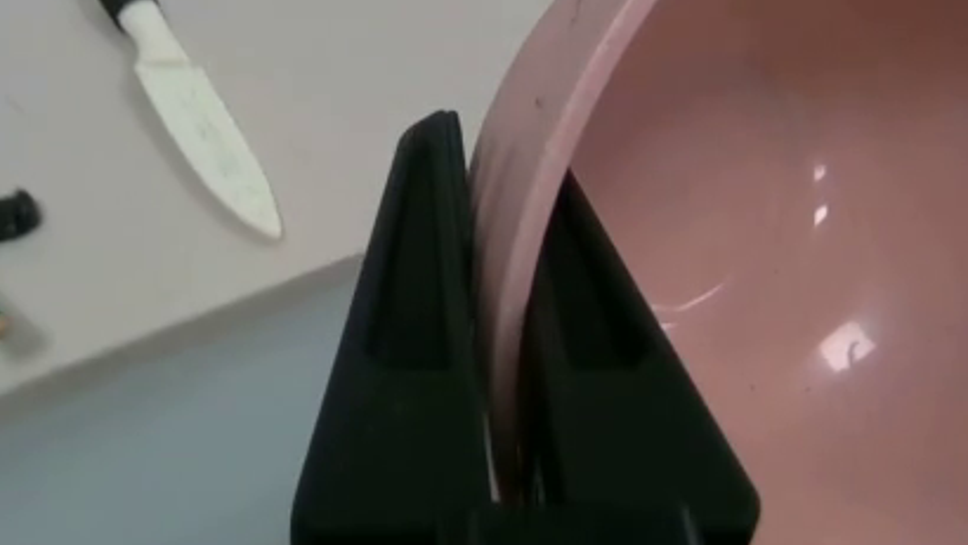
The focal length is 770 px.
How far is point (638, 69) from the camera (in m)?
0.137
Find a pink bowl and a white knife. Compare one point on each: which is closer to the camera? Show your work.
Pink bowl: at (841, 81), depth ~ 14.9 cm
White knife: at (175, 83), depth ~ 35.2 cm
Compare the depths: 14.9 < 35.2
Closer: pink bowl
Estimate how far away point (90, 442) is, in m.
0.318
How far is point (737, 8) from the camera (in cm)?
13.5
